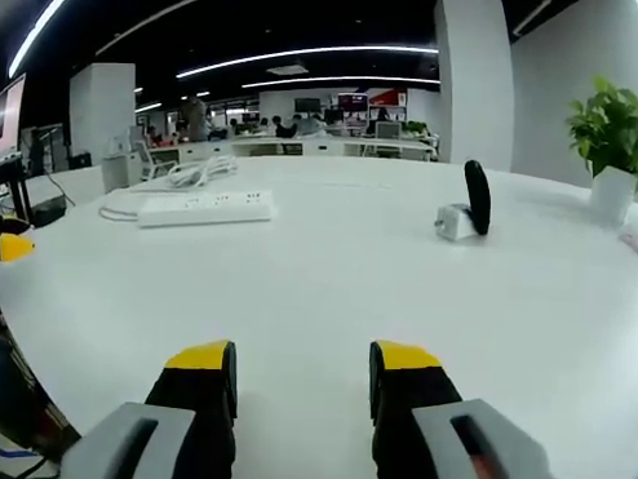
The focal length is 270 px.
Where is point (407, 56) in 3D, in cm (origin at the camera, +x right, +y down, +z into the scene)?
(161.5, -318.6, 382.0)

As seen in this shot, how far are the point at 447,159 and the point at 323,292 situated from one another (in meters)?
3.036

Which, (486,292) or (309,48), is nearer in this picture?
(486,292)

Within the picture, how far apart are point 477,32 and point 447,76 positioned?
0.891 metres

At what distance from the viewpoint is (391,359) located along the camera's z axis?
90mm

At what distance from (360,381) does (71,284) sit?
0.277m

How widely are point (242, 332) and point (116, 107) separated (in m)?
5.104

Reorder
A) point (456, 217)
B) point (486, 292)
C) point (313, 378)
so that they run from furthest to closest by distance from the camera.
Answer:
point (456, 217) → point (486, 292) → point (313, 378)

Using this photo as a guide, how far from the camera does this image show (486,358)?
13.3 centimetres

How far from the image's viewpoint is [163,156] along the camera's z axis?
298.9cm

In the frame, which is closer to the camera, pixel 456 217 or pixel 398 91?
pixel 456 217

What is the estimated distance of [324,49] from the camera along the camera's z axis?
3.946m

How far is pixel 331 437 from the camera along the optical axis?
0.099 meters

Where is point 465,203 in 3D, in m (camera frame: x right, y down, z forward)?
(0.266, -0.062, 0.439)

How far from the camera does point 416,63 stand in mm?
4074

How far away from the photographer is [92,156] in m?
3.111

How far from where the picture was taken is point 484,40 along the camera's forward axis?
227.0 cm

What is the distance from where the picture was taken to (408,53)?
146.49 inches

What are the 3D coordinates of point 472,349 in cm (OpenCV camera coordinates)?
(9.6, 6.9, 14.1)

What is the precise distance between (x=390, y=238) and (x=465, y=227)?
0.092m

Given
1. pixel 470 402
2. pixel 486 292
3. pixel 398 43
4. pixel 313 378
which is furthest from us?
pixel 398 43

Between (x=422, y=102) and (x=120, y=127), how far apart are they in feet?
19.020

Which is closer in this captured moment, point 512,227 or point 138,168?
point 512,227
